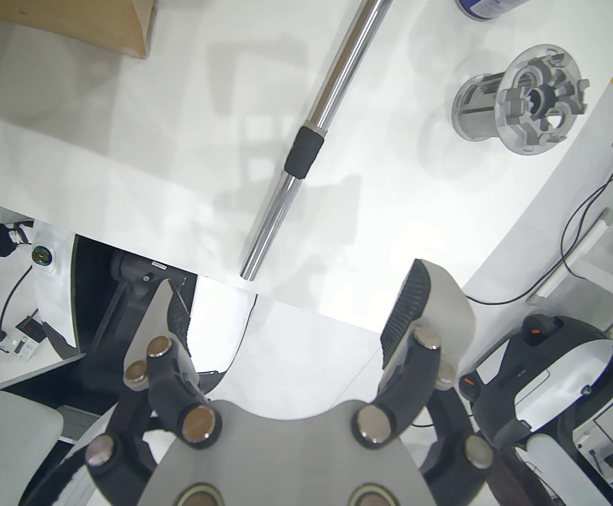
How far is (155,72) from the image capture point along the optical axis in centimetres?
15.7

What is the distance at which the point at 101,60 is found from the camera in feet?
0.491

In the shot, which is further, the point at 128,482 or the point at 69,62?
the point at 69,62

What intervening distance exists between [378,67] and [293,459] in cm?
21.8

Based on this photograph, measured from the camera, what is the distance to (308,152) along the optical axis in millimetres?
172

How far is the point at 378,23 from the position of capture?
14.9 centimetres

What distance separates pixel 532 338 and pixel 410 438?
99.3 centimetres

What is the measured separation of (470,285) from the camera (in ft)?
3.177

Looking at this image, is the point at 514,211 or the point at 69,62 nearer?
the point at 69,62

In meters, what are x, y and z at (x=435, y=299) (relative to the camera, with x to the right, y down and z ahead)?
(0.046, 0.018, 0.086)

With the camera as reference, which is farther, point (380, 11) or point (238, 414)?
point (380, 11)

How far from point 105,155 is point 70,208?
0.210 ft

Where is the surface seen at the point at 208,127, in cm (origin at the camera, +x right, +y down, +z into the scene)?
(-7.6, -9.5, 17.5)

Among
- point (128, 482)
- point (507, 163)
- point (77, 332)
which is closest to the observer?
point (128, 482)

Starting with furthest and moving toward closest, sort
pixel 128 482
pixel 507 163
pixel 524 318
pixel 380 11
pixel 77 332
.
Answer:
1. pixel 524 318
2. pixel 77 332
3. pixel 507 163
4. pixel 380 11
5. pixel 128 482

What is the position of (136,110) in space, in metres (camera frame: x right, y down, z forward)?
(-0.129, -0.107, 0.166)

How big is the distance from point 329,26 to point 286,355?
3.801 ft

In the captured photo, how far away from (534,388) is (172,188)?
1.423 metres

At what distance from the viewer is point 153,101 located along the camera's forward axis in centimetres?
16.5

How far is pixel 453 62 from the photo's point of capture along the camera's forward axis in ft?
0.539

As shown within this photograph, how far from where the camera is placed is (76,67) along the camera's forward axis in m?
0.150

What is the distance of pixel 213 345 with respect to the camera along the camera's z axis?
0.651 metres

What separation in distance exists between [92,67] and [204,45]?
8.5 cm
